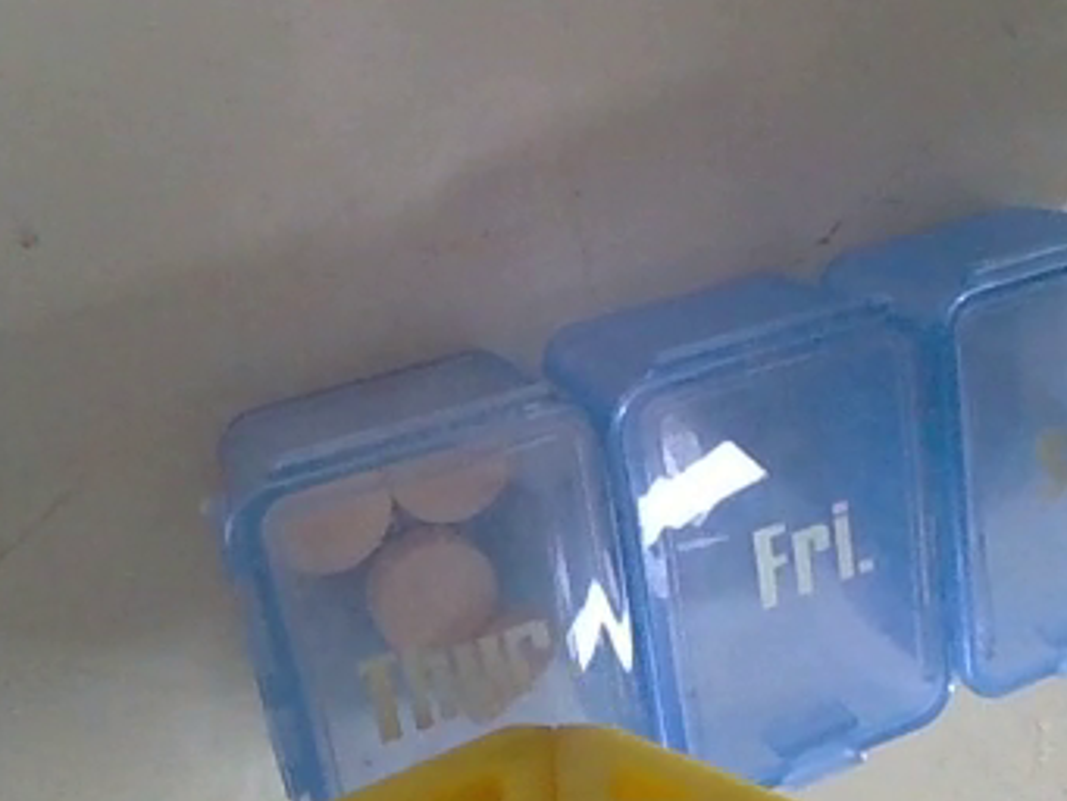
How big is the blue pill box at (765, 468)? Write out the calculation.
Physical size ≈ 4.3 cm
Edges: (710, 292), (856, 758)
Size in the image = √((856 - 710)² + (758 - 292)²) = 488 px
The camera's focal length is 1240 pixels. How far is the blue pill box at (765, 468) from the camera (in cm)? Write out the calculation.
Depth = focal length · physical size / size in the image = 1240 · 4.3 / 488 = 10.9 cm
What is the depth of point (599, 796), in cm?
7.7
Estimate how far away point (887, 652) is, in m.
0.107
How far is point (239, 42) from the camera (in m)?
0.099
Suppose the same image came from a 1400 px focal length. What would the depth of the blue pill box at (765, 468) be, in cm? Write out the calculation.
Depth = focal length · physical size / size in the image = 1400 · 4.3 / 488 = 12.3 cm
